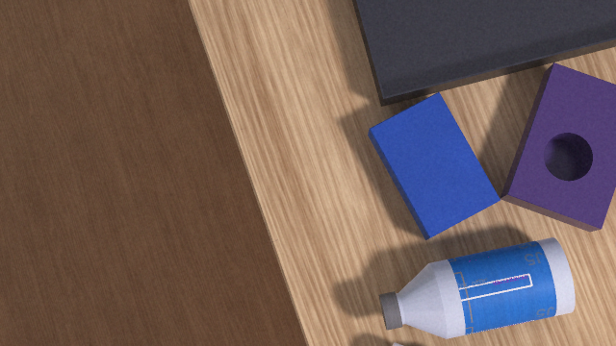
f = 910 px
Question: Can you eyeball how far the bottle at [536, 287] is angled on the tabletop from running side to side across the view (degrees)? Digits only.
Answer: 12

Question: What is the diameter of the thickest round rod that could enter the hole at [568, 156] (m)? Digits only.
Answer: 0.041

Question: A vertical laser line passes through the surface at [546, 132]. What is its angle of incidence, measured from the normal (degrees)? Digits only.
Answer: 0

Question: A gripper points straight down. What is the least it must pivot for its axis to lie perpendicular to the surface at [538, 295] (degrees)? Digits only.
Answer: 21

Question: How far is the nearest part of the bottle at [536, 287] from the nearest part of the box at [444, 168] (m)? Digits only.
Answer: 0.020

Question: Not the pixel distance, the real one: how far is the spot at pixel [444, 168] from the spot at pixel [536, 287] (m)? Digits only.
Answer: 0.124

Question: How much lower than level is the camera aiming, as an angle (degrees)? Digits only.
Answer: 82

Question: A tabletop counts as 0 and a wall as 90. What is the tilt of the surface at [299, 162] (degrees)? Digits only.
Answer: 0

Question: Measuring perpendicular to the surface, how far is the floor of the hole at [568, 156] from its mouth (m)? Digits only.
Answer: 0.034

